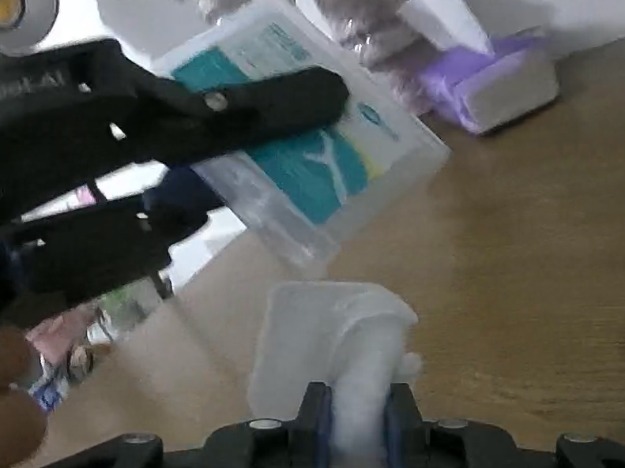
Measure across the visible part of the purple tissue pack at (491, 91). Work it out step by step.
True size ≈ 7.0 cm
Endpoints: (481, 53), (500, 124)
Size in the image = √((500 − 481)² + (124 − 53)²) = 73 px
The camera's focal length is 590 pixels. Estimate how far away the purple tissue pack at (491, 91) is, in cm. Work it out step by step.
Distance from the camera = focal length × true size / size in the image = 590 × 7.0 / 73 = 56.6 cm
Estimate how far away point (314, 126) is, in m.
0.157
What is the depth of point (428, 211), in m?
0.469
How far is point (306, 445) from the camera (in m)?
0.091
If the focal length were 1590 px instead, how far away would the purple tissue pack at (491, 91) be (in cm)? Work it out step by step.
Distance from the camera = focal length × true size / size in the image = 1590 × 7.0 / 73 = 152.5 cm
